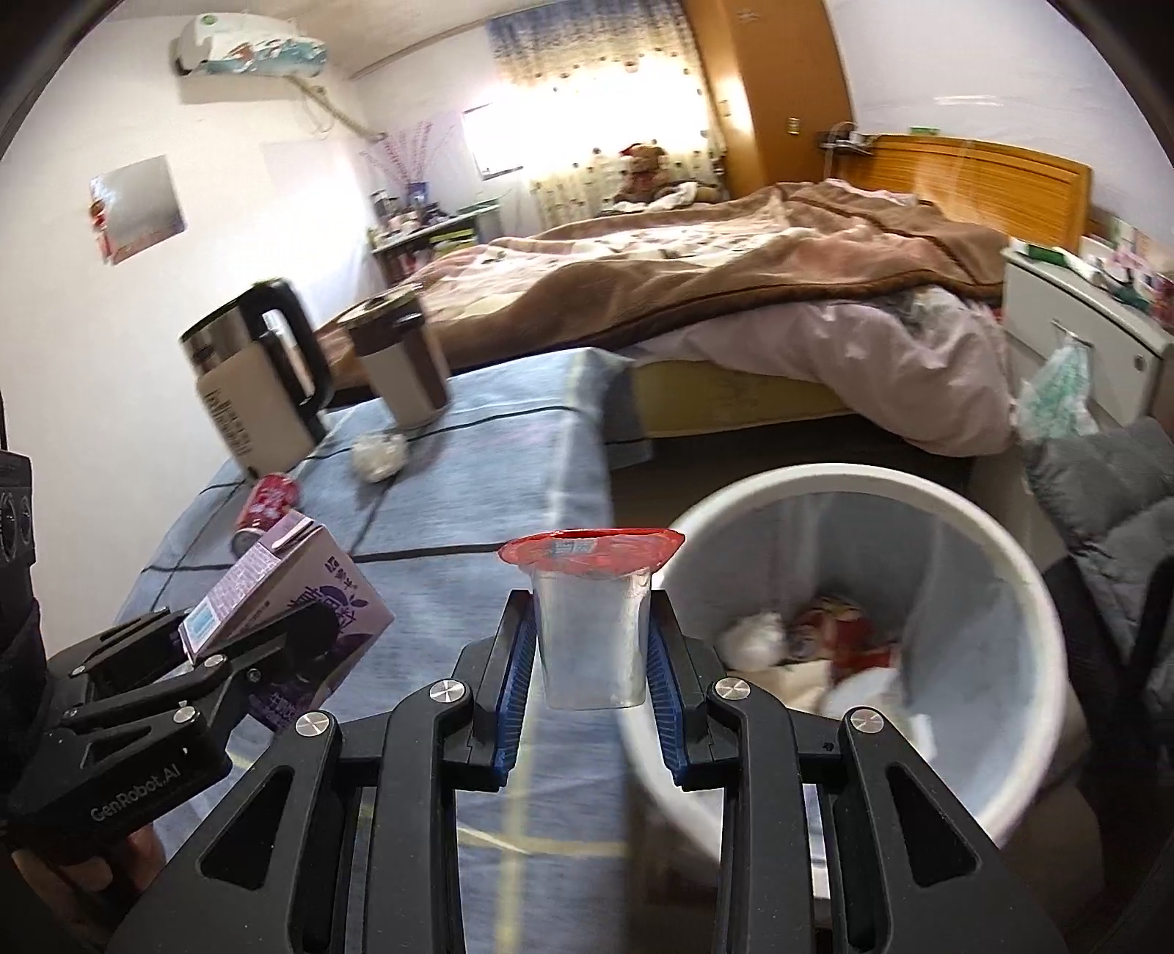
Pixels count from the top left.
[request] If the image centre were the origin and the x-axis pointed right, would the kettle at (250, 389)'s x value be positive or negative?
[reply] negative
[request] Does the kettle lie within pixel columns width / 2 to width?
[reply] no
